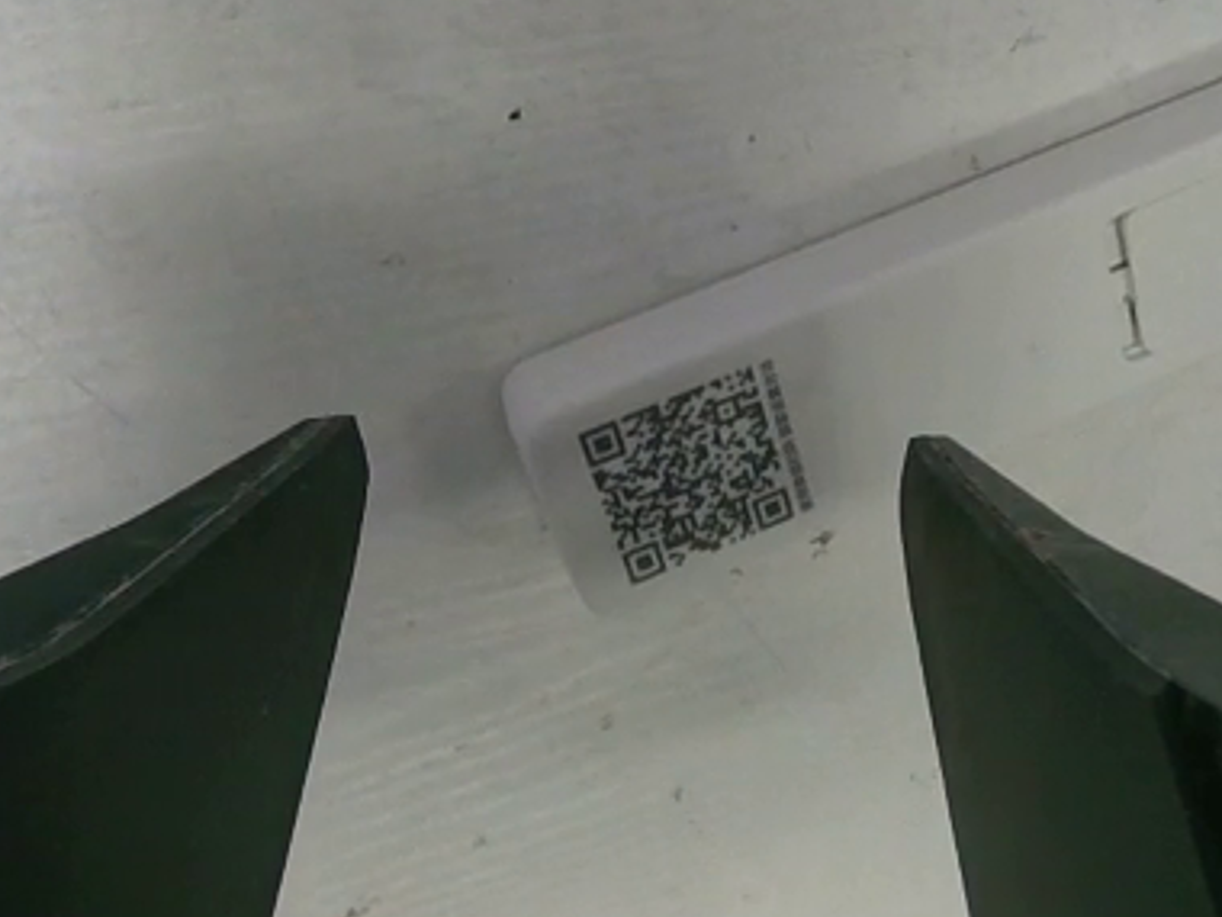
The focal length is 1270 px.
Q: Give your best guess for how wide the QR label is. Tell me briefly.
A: About 0.028 m across.
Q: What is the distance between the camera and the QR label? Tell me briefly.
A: Around 0.174 m.
